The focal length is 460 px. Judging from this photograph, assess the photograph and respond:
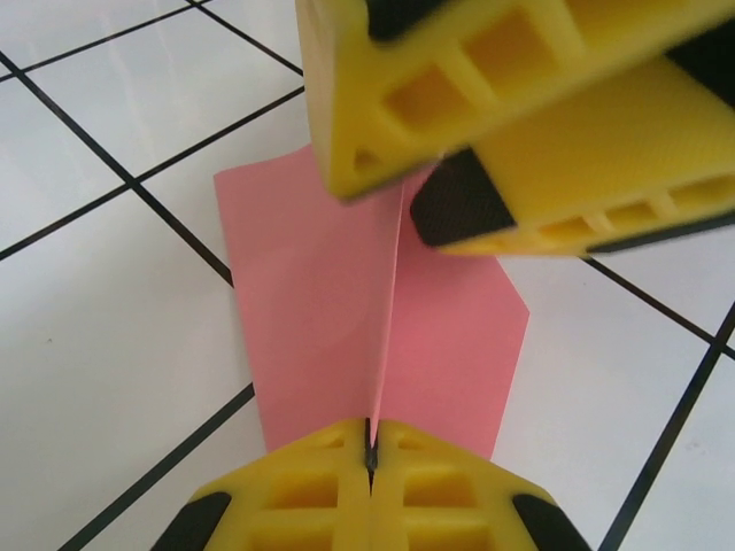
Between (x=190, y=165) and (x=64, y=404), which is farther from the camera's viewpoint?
(x=190, y=165)

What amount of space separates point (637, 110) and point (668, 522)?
0.116 m

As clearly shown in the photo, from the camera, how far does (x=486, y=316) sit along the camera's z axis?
15.4 centimetres

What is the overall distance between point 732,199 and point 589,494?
3.53 inches

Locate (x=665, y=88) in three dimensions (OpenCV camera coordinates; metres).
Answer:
(0.042, -0.026, 0.063)

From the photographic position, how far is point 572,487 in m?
0.127

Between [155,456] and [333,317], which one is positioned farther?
[333,317]

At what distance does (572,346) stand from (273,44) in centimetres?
20.8

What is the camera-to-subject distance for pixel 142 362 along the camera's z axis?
5.51 inches

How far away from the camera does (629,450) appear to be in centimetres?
13.3

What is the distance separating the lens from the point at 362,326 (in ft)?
0.490

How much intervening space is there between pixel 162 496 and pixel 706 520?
0.148 m

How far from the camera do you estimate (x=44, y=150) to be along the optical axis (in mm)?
187

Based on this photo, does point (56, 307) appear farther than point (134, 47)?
No

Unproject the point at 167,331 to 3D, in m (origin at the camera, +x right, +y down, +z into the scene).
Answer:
(-0.064, 0.017, 0.146)

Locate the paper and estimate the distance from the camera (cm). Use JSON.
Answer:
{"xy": [311, 311], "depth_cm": 15.2}

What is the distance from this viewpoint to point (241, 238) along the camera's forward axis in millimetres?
168

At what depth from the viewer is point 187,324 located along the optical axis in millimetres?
148
